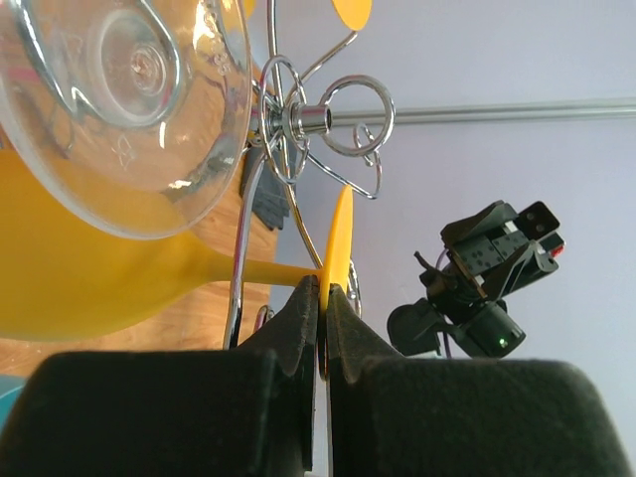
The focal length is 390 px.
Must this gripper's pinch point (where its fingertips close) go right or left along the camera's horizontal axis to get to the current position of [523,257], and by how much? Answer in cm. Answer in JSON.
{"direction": "right", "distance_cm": 19.6}

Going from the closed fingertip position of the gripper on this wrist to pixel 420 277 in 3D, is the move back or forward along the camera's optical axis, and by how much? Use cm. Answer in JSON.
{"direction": "forward", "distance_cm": 37.7}

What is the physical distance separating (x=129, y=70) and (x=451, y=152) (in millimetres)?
904

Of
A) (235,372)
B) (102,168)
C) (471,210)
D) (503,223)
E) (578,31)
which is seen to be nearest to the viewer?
(235,372)

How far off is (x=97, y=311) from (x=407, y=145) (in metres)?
0.884

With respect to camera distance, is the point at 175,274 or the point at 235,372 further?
the point at 175,274

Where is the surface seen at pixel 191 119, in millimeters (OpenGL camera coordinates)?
(-31, 28, -89)

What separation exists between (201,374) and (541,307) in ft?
2.836

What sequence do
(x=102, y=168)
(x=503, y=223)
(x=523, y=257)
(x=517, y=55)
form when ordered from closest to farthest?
(x=102, y=168), (x=523, y=257), (x=503, y=223), (x=517, y=55)

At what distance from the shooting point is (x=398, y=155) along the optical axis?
0.933 meters

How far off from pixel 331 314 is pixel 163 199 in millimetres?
54

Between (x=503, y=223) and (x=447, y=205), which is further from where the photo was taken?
(x=447, y=205)

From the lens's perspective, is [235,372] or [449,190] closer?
[235,372]

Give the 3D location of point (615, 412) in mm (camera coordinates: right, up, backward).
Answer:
(524, -307, -689)

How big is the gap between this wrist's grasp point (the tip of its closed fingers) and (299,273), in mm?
11

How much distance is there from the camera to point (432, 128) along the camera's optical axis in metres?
0.920

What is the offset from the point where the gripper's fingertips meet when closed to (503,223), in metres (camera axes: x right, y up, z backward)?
(0.195, 0.039, -0.270)

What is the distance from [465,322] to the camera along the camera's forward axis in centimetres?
47.6

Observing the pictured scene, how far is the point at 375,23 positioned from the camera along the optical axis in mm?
673

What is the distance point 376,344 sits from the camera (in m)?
0.088

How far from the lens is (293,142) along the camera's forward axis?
0.574 feet

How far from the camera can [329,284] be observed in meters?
0.132

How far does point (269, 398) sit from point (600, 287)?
0.890m

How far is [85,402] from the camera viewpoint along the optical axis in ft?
0.104

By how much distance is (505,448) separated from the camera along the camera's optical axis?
30 millimetres

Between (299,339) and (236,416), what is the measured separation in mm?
58

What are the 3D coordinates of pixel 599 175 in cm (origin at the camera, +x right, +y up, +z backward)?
(56.4, 13.6, -78.4)
